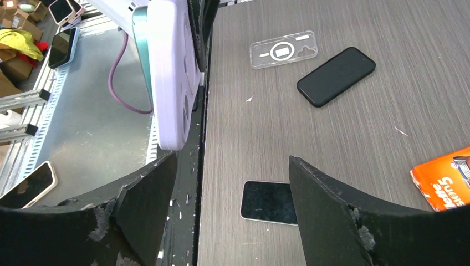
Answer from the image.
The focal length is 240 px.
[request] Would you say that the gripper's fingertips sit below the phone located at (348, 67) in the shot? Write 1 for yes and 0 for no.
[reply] 1
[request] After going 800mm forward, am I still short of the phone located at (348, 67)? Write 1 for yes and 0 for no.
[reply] 0
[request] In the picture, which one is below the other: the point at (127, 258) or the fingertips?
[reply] the point at (127, 258)
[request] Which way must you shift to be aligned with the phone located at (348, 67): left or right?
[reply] right
